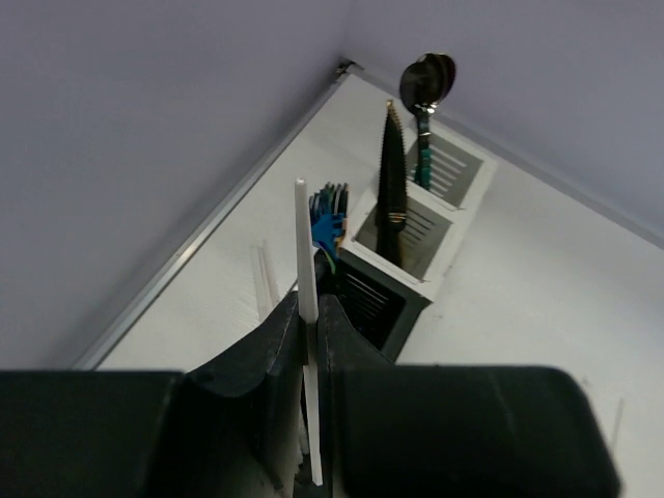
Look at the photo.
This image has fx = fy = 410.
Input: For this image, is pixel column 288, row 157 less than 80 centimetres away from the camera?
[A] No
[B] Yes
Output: B
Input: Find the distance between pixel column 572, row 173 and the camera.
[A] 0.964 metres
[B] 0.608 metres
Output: B
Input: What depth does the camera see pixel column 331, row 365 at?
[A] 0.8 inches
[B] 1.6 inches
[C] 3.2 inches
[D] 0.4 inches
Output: C
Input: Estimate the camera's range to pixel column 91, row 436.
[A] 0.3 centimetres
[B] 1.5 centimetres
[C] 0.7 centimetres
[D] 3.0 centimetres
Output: D
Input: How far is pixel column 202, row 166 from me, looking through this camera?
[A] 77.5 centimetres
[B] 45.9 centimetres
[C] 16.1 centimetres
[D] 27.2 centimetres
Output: B
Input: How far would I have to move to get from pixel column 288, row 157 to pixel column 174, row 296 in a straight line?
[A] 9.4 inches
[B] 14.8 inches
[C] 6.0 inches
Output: A
